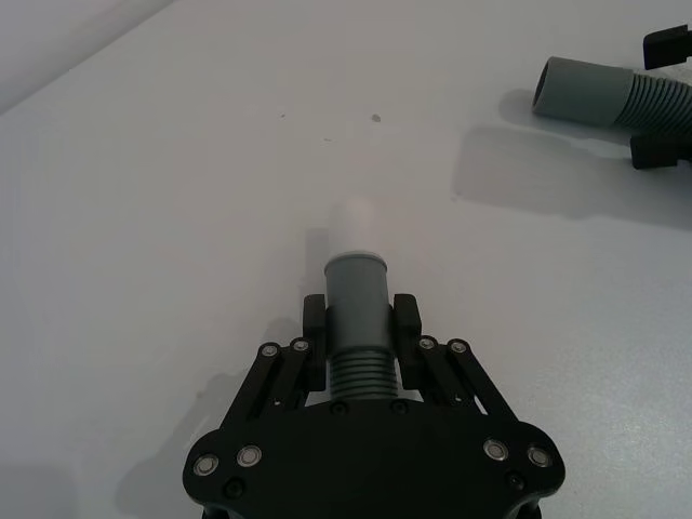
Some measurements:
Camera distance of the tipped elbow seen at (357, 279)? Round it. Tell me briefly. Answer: I'd estimate 16cm.
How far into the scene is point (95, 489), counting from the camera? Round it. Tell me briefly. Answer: It's roughly 15cm from the lens.
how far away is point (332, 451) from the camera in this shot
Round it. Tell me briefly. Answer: Estimated at 10cm.
